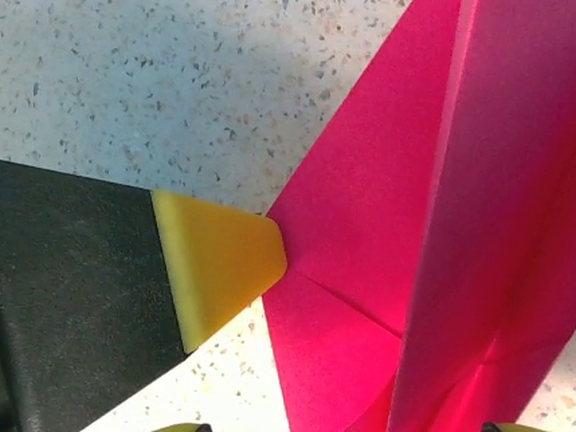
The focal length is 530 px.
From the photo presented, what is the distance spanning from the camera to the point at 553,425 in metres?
0.127

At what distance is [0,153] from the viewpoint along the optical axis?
0.250m

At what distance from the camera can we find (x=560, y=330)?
4.96 inches

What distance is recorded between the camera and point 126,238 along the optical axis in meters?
0.109

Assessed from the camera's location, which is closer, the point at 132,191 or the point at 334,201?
the point at 132,191

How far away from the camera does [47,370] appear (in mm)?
103

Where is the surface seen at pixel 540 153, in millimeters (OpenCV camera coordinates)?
(56, -14, 112)

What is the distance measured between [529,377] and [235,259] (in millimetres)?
80

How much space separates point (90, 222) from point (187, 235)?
19mm

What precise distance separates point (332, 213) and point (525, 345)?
0.209 ft

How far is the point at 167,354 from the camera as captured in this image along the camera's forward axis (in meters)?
0.110

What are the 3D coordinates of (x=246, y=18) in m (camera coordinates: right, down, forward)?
(-0.014, -0.067, 0.186)

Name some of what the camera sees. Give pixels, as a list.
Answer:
- plane (471, 196)

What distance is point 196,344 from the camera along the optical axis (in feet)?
0.366

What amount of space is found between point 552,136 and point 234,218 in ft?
0.244

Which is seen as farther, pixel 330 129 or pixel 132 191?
pixel 330 129

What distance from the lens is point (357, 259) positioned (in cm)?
14.9

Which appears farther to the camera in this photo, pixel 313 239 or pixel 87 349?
pixel 313 239
